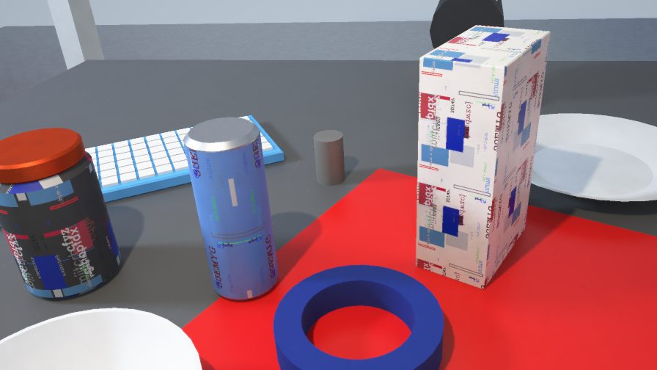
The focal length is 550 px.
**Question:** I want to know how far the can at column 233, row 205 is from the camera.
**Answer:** about 38.5cm

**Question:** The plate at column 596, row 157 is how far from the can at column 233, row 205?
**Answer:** about 41.3cm

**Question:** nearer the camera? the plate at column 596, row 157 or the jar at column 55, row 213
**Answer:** the jar

